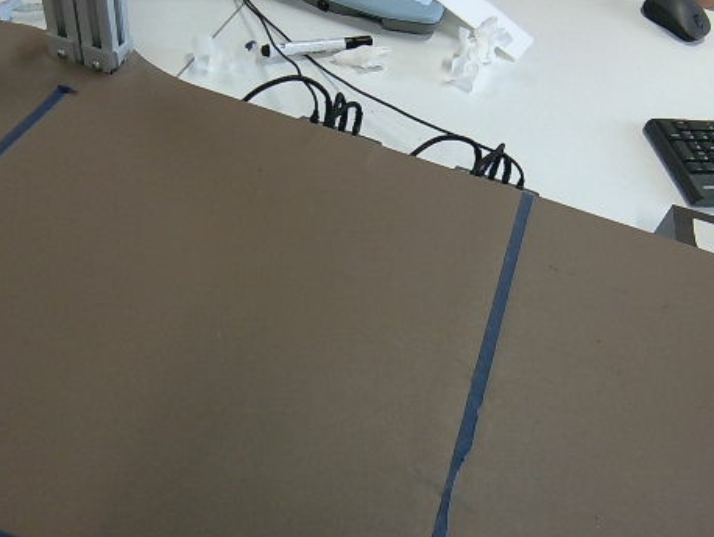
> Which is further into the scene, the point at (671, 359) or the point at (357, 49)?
The point at (357, 49).
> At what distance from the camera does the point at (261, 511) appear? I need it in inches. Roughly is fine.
16 inches.
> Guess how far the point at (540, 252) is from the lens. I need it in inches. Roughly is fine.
22 inches.
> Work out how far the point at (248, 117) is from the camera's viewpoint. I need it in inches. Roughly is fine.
25 inches.
